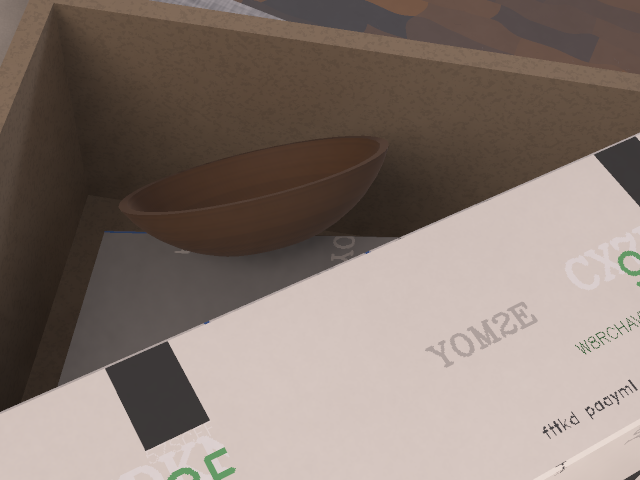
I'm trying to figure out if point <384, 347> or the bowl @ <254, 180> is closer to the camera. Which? point <384, 347>
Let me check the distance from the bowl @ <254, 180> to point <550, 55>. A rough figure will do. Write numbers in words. fifty-one inches
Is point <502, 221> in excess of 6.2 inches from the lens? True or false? true
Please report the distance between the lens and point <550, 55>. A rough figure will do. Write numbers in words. sixty-two inches
